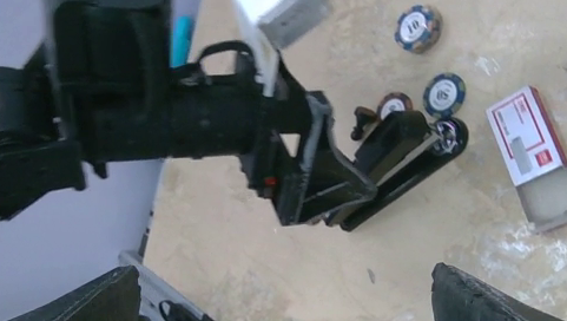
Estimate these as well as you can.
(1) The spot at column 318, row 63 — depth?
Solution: 0.582m
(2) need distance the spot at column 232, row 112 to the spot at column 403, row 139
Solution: 0.143m
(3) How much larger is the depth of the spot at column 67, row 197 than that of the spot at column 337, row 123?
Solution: 0.236m
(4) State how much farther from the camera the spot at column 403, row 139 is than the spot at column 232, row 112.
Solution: 0.062m
